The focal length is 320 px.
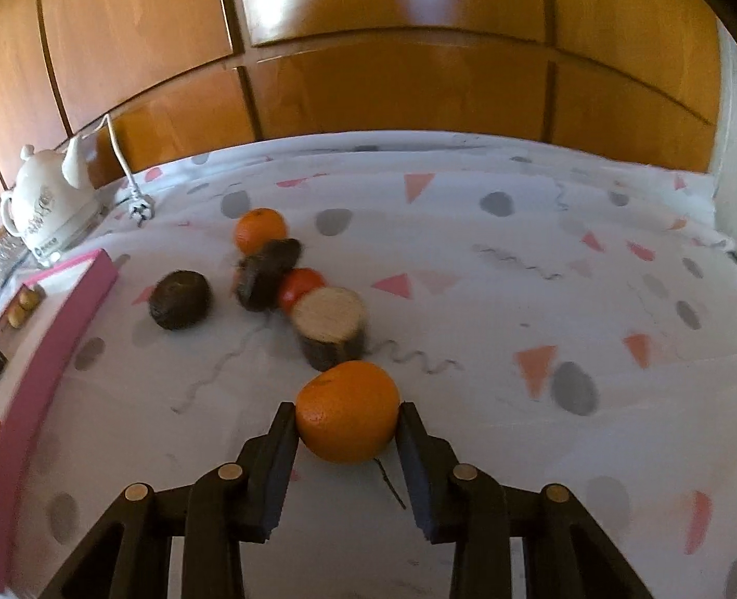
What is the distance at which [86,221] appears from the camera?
328 mm

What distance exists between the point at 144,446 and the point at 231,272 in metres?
0.13

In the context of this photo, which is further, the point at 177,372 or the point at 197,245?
the point at 197,245

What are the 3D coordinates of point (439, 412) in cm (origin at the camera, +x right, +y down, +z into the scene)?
(3.2, 4.9, 13.3)

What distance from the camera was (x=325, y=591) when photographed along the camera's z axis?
0.08 m

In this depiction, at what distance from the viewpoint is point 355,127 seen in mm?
368

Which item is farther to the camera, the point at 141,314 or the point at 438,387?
the point at 141,314

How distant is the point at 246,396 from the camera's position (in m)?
0.14

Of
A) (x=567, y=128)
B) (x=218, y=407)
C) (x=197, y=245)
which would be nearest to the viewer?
(x=218, y=407)

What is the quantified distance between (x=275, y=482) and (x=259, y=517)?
1.7 cm

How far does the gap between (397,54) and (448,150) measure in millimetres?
135

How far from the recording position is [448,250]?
8.54 inches

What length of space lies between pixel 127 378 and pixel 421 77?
16.29 inches

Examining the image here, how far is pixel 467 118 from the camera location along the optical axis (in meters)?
0.34

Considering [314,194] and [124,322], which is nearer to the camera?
[124,322]

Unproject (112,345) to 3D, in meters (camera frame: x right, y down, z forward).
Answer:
(-0.175, 0.028, 0.166)

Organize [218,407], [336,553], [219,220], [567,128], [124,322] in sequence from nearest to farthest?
[336,553] < [218,407] < [124,322] < [219,220] < [567,128]

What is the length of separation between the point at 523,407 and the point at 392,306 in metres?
0.09

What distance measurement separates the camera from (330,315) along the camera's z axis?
0.15 meters

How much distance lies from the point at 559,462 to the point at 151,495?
150 millimetres

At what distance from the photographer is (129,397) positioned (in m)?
0.14

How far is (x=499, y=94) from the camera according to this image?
0.32 meters

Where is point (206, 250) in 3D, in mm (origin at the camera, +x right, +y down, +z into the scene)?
(-132, -43, 237)
